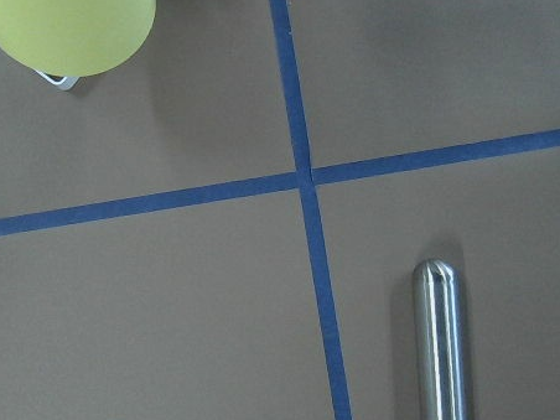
* **far object the surface at (72, 27) vs the surface at (208, 47):** surface at (208, 47)
* **distance from camera to the surface at (302, 149) (cm):** 33.6
* **the surface at (519, 288) range from camera (cm):** 34.2
* **the surface at (529, 369) depth value (cm):** 34.1
* **the surface at (94, 369) distance from lens (cm):** 32.6
* **the surface at (482, 122) observed depth (cm):** 34.3
